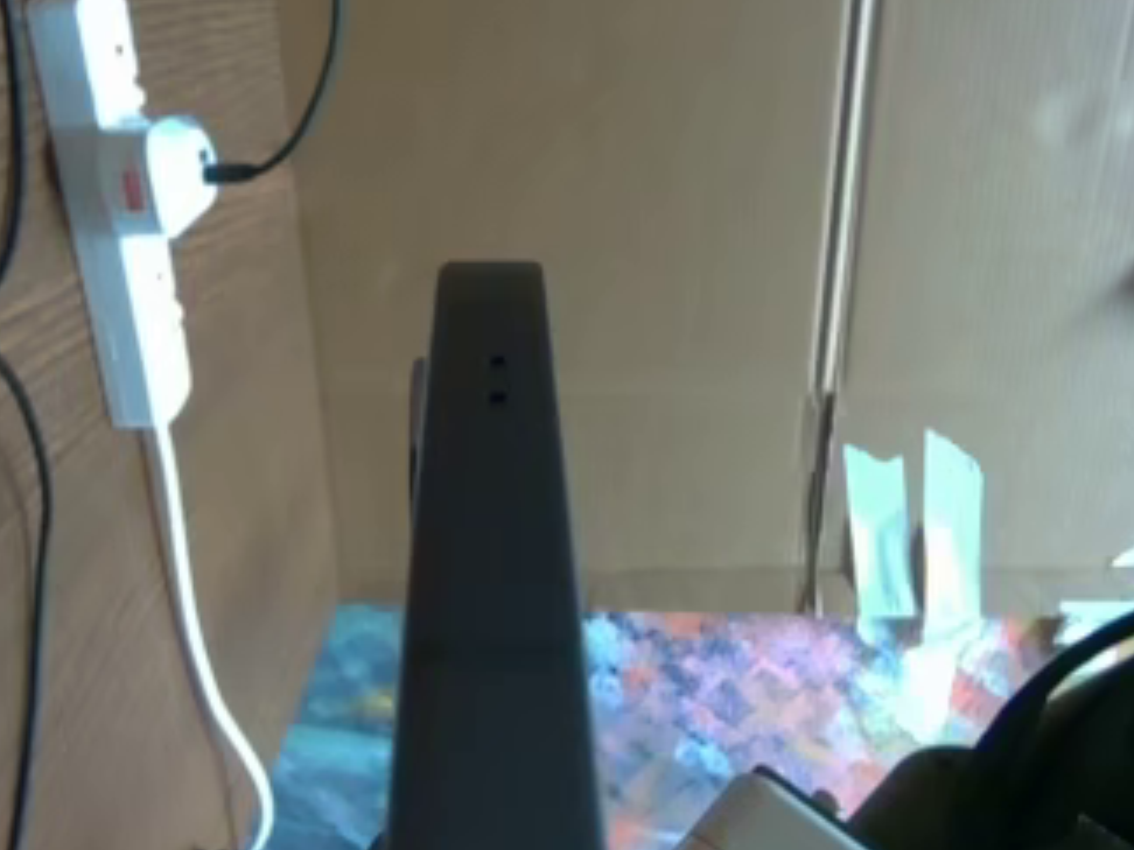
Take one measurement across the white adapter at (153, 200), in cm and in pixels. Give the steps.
Physical size ~ 6.7 cm
Edge pixels: (70, 217), (214, 188)
Size in pixels = sqrt((214 - 70)**2 + (217 - 188)**2) = 147 px
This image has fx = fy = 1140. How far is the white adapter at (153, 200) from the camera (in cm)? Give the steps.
Depth = focal length * physical size / size in pixels = 1140 * 6.7 / 147 = 52.0 cm
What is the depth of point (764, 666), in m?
1.112
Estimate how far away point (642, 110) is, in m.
0.887
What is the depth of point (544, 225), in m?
0.932
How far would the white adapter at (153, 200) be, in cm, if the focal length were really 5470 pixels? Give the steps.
Depth = focal length * physical size / size in pixels = 5470 * 6.7 / 147 = 249.3 cm
